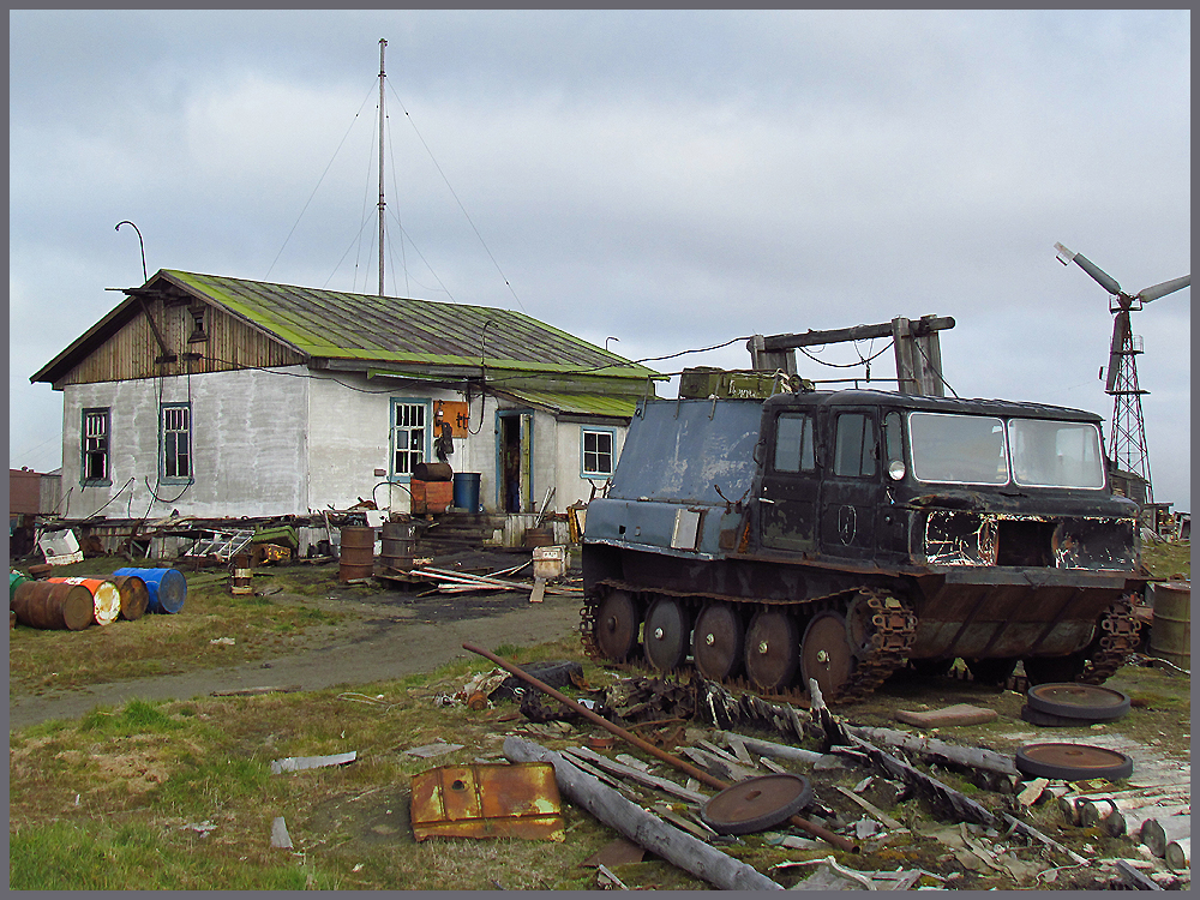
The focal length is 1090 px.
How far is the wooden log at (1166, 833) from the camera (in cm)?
608.6
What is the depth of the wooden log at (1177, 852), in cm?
582.8
